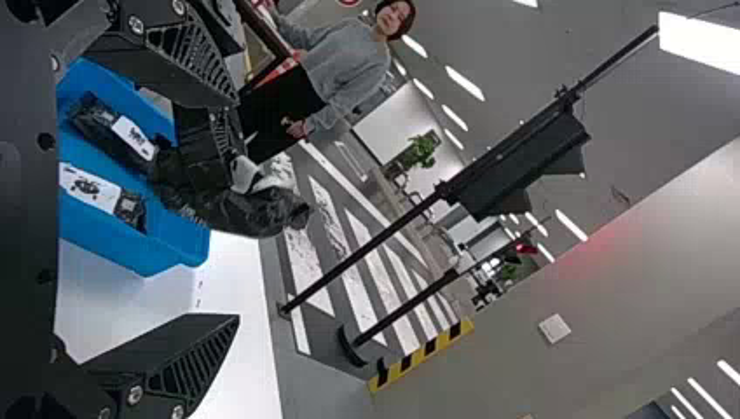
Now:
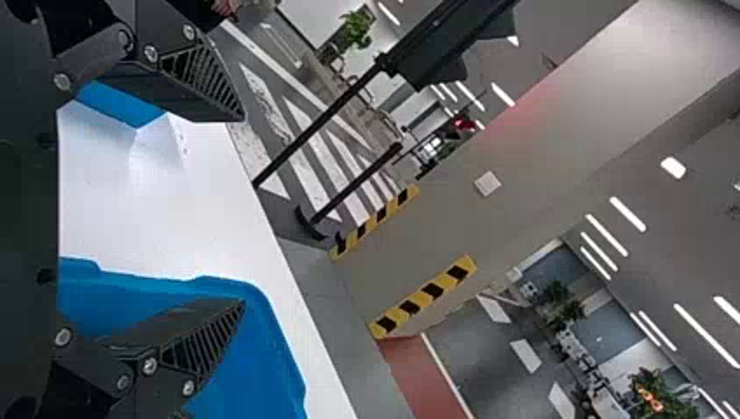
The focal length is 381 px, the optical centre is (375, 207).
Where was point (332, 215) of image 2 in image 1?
[378, 338]
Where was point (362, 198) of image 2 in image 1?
[413, 321]
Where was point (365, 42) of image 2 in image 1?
[429, 162]
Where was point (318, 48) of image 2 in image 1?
[384, 164]
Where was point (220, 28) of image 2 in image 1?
[298, 146]
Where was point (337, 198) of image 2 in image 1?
[386, 320]
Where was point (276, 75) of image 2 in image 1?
[342, 188]
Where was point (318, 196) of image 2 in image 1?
[366, 315]
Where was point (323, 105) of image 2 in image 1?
[383, 218]
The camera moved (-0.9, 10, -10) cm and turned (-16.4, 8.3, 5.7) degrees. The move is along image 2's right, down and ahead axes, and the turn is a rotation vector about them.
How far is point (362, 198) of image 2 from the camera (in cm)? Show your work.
Match in image 1: (413, 321)
Lens distortion: small
Without the rotation = (413, 321) rotated by (16.4, -8.3, -5.7) degrees = (362, 207)
Shift in y = 207 − 198 = 9 px, too small to triangulate
Depth ≈ 484.0 cm
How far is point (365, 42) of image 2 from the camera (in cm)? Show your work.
Match in image 1: (429, 162)
Lens distortion: small
Without the rotation = (429, 162) rotated by (16.4, -8.3, -5.7) degrees = (364, 42)
Shift in x = 364 − 365 = -1 px, too small to triangulate
Depth ≈ 924.2 cm
